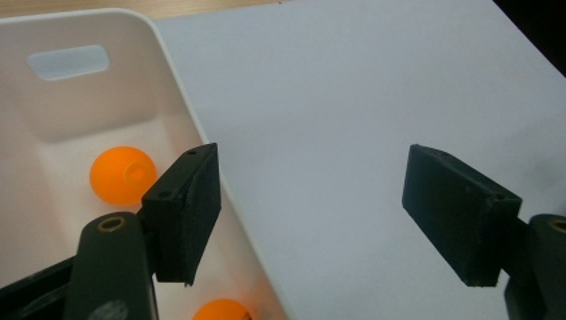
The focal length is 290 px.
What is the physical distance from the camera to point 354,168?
279 mm

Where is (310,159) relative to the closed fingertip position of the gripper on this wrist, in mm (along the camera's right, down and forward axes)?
(16, -3, 159)

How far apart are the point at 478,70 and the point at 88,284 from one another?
0.49m

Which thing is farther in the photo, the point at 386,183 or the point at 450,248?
the point at 386,183

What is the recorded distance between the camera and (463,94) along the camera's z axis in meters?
0.37

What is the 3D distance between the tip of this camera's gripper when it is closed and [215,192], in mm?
37

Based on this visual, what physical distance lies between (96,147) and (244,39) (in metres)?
0.18

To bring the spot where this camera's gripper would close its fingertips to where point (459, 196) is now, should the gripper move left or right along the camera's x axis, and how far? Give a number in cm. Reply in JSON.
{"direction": "right", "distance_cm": 3.8}

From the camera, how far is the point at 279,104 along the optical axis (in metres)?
0.29

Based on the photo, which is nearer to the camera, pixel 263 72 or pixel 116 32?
pixel 116 32

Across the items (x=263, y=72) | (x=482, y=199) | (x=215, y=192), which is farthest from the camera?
(x=263, y=72)

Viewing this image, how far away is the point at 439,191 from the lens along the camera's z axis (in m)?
0.09

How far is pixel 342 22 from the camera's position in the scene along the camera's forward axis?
0.37 metres

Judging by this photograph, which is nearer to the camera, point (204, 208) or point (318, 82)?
point (204, 208)

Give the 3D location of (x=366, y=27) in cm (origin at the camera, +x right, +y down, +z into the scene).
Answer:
(10.8, -17.3, 37.6)

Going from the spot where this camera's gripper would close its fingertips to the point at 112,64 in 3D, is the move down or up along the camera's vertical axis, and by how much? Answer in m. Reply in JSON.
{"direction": "up", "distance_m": 0.065}

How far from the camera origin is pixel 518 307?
2.52 inches

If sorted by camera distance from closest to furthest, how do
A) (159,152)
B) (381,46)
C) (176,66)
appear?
(159,152)
(176,66)
(381,46)

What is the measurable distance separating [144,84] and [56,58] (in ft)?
0.29

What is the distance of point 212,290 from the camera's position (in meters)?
0.20

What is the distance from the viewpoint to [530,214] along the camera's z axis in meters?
0.31

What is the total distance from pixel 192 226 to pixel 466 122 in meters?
0.37

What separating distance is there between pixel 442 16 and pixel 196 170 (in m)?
0.49

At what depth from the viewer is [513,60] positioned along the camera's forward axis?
1.418ft

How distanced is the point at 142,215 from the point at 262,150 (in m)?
0.19

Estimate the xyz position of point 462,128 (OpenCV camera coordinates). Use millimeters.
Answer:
(213, -38, 343)

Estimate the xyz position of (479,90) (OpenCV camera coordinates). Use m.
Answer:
(0.262, -0.093, 0.382)
